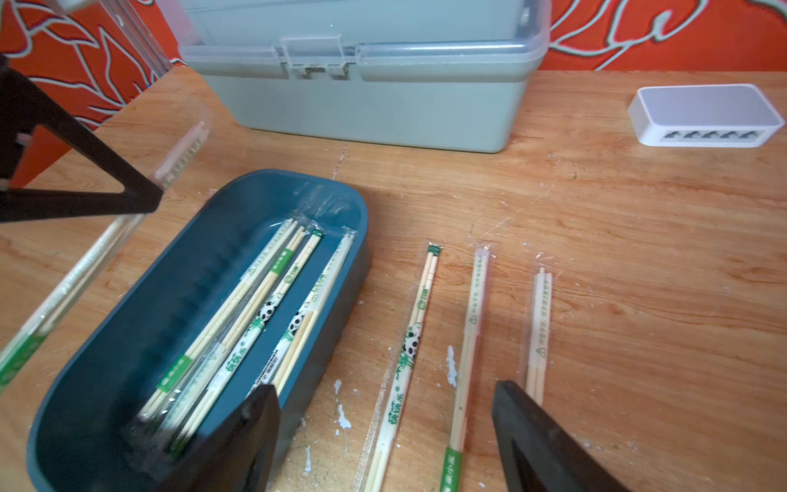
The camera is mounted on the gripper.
- The gripper tips — how far from the storage box at (406, 72)? Give it in centimetres. Answer in JSON.
- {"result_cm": 26.4}
- Is 60 cm more than the distance from the fingertips to the shallow dark blue plastic tray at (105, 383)? Answer in JSON.
- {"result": true}
